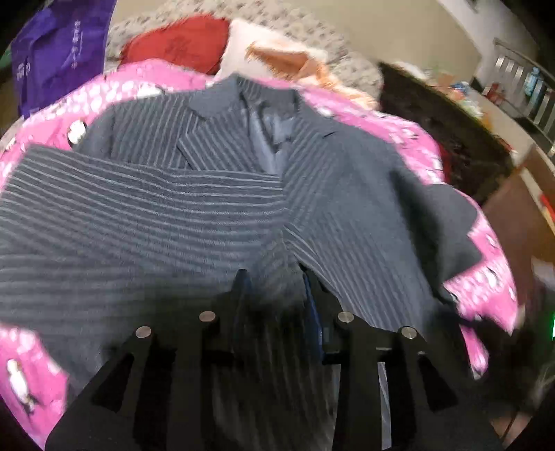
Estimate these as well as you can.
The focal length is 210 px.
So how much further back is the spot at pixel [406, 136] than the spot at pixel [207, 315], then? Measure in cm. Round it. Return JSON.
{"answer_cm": 34}
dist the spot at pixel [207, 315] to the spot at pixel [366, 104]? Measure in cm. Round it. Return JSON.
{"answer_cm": 73}
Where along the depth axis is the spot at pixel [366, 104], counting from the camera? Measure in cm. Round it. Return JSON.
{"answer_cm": 57}
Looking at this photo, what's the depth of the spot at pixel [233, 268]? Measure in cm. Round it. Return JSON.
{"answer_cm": 14}
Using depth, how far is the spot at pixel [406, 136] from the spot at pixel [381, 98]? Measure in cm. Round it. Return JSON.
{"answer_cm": 84}
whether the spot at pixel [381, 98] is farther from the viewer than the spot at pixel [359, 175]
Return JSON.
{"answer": true}
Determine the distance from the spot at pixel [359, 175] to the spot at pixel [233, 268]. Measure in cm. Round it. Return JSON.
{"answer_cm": 19}
